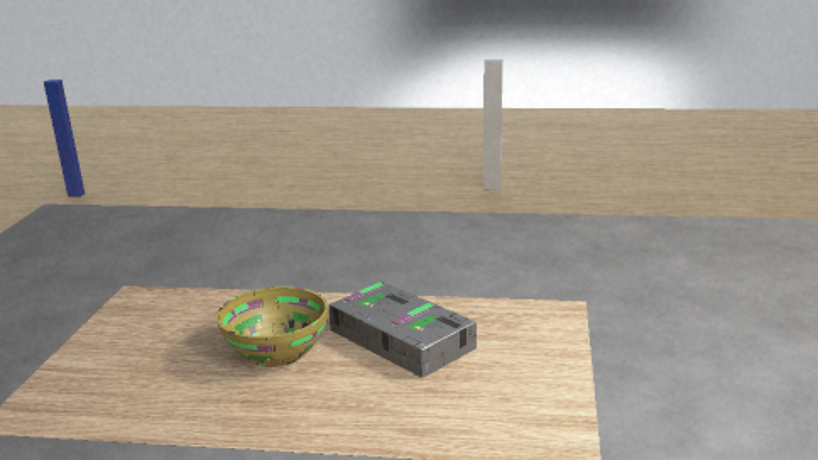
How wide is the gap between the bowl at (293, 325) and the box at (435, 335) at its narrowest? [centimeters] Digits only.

1.2

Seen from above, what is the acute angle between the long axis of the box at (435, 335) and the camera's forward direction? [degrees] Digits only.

43

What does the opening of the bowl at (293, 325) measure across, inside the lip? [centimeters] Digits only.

10.0

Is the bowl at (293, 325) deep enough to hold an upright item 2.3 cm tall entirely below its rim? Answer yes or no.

yes

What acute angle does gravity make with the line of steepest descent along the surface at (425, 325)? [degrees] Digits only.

90

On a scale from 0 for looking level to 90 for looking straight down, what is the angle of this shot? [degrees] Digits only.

22

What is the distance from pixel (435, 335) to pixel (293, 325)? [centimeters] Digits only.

15.8

